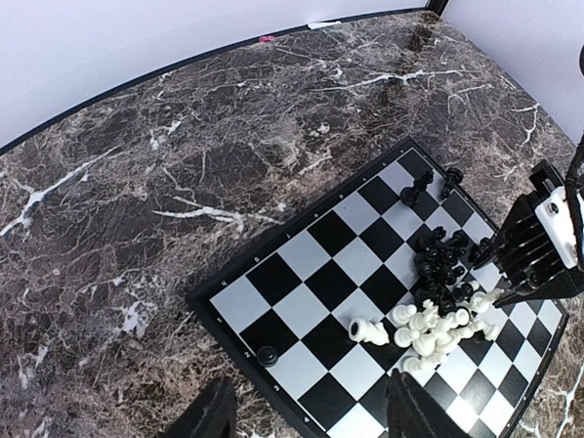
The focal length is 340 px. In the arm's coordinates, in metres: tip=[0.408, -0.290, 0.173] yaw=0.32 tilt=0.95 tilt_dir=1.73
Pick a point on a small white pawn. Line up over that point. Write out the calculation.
Small white pawn: at (365, 331)
Spot straight below the gripper: (269, 389)
Error right in the image: about 0.067 m
Error up in the image: about 0.041 m
Image right, in the arm's axes = (cos(yaw), sin(yaw)) = (cos(0.32), sin(0.32)) = (0.949, 0.315)
Image up, in the arm's axes = (-sin(yaw), cos(yaw)) = (-0.315, 0.949)
Move = error right * image right + error up * image up = 0.067 * (0.949, 0.315) + 0.041 * (-0.315, 0.949) = (0.051, 0.060) m
New position = tip + move = (0.408, -0.290) + (0.051, 0.060) = (0.459, -0.230) m
Distance to move = sqrt(0.051^2 + 0.060^2) = 0.079 m
Lined up before the move (within 0.02 m)? 0.079 >= 0.02, so no
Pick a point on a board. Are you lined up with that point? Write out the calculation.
Board: at (337, 265)
Spot straight below the gripper: (269, 389)
Error right in the image: about 0.052 m
Error up in the image: about 0.097 m
Image right, in the arm's axes = (cos(yaw), sin(yaw)) = (cos(0.32), sin(0.32)) = (0.949, 0.315)
Image up, in the arm's axes = (-sin(yaw), cos(yaw)) = (-0.315, 0.949)
Move = error right * image right + error up * image up = 0.052 * (0.949, 0.315) + 0.097 * (-0.315, 0.949) = (0.019, 0.108) m
New position = tip + move = (0.408, -0.290) + (0.019, 0.108) = (0.427, -0.182) m
Distance to move = sqrt(0.019^2 + 0.108^2) = 0.110 m
Lined up (within 0.02 m)? 0.110 >= 0.02, so no
